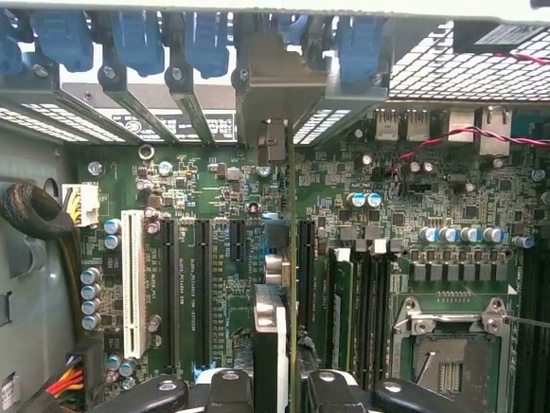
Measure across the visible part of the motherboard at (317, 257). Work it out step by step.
Actual span ≈ 27.4 cm
Edge pixels: (82, 244), (521, 269)
Apparent span = √((521 − 82)² + (269 − 244)²) = 440 px
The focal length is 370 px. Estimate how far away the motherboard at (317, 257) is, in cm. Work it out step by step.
Distance = focal length × actual span ÷ apparent span = 370 × 27.4 ÷ 440 = 23.0 cm
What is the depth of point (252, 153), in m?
0.223
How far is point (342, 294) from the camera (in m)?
0.209
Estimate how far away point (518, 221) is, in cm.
23.1
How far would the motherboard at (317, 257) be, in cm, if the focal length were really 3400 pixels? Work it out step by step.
Distance = focal length × actual span ÷ apparent span = 3400 × 27.4 ÷ 440 = 211.7 cm
